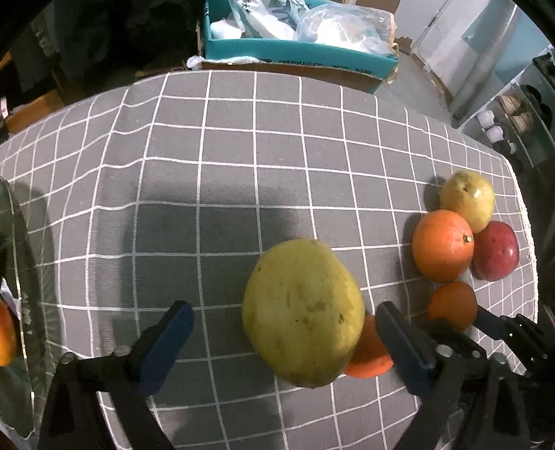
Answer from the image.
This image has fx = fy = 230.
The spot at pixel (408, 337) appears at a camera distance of 0.069 m.
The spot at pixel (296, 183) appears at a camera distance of 0.170 m.
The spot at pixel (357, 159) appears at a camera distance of 0.190 m.
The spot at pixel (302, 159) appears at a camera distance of 0.176 m.
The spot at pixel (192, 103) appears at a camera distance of 0.158 m.
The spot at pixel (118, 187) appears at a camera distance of 0.124 m.
